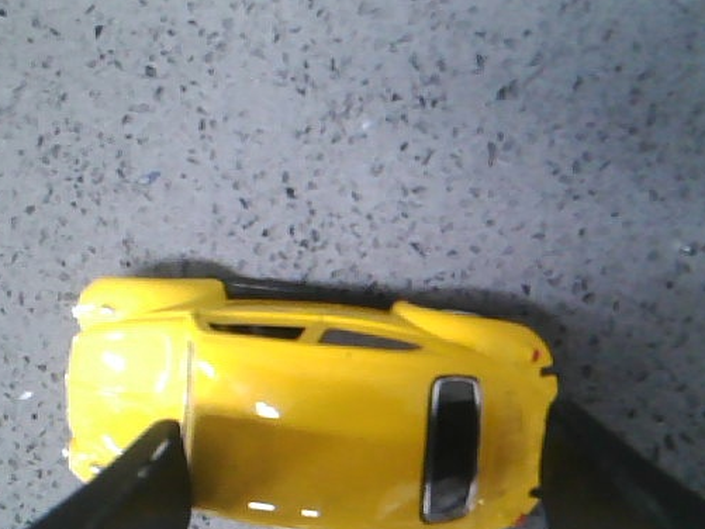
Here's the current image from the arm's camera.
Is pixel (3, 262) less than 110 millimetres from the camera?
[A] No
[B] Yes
[A]
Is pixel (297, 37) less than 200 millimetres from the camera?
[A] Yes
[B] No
[A]
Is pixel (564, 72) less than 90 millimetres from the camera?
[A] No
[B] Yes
[A]
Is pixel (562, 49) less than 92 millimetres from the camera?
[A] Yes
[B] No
[B]
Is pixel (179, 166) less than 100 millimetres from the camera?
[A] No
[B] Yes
[A]
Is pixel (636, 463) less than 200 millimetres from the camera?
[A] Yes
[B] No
[A]
